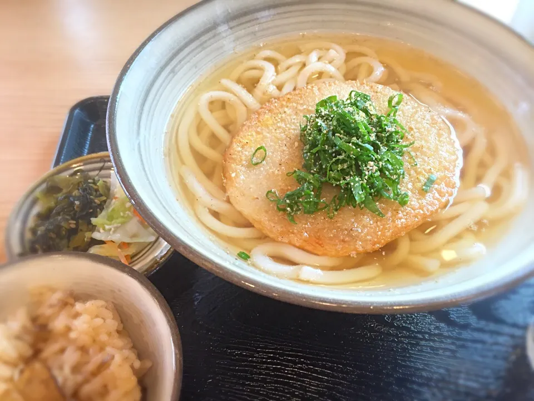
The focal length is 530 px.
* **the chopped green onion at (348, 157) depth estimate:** 22.6 centimetres
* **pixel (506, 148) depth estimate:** 26.9 centimetres
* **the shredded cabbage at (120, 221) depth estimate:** 25.6 centimetres
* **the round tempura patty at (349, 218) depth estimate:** 23.2 centimetres
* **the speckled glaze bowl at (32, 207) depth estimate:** 26.2 centimetres
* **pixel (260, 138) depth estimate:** 25.4 centimetres
